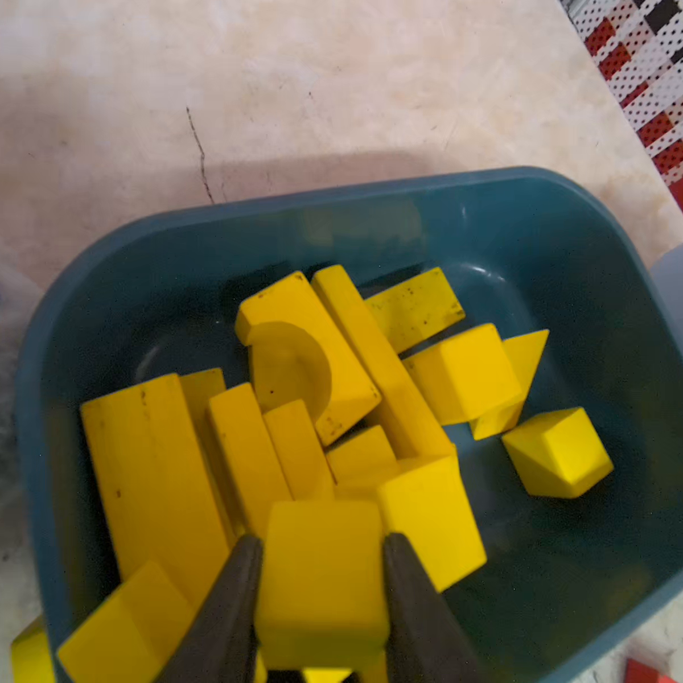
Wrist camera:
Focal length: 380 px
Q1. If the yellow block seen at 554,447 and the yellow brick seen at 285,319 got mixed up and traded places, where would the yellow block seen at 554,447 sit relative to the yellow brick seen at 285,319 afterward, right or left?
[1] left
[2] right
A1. 1

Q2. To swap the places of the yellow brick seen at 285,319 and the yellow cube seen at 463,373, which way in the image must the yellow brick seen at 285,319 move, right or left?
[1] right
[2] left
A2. 1

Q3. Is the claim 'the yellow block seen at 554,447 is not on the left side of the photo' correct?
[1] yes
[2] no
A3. 1

